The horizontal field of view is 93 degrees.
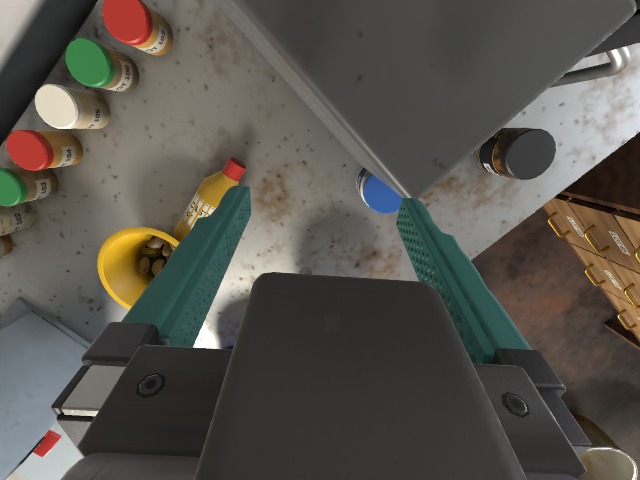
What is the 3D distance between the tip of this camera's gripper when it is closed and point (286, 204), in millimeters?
349

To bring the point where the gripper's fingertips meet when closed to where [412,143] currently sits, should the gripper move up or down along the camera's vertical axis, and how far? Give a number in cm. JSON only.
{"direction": "up", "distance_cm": 4.8}

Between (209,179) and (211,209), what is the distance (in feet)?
0.146

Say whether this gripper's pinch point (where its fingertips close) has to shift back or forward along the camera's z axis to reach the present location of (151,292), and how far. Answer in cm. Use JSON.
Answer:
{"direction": "back", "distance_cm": 7.9}

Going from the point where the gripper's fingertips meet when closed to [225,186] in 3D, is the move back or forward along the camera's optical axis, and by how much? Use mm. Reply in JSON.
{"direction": "forward", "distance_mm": 283}

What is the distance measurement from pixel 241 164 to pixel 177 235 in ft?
0.487

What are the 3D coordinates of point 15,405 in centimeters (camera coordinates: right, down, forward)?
(-45.6, 24.8, 45.7)

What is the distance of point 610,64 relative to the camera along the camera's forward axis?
0.269 metres

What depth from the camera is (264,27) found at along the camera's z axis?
18.8 centimetres

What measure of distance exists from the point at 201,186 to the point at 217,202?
35 mm

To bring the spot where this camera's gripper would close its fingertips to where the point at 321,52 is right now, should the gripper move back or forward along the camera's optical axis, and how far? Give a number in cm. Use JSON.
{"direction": "forward", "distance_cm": 2.4}

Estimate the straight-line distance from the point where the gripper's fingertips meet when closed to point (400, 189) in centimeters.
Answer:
8.0

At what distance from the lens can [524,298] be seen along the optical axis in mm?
1508

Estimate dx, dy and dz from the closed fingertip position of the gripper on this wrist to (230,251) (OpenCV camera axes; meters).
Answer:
(-0.041, 0.024, -0.039)

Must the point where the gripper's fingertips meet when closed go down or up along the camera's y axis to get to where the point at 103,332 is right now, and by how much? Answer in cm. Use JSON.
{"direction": "down", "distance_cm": 4.1}

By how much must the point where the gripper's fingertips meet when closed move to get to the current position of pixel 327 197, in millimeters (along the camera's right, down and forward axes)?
(10, -52, 338)

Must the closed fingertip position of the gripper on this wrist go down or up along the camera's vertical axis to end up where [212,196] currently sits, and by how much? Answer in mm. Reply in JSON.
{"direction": "up", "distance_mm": 45}

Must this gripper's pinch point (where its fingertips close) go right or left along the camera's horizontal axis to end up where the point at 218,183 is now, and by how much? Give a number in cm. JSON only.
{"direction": "left", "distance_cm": 15.2}

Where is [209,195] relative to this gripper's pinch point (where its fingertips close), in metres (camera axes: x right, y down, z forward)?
(-0.165, -0.046, 0.279)

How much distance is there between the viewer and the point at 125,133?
18.54 inches
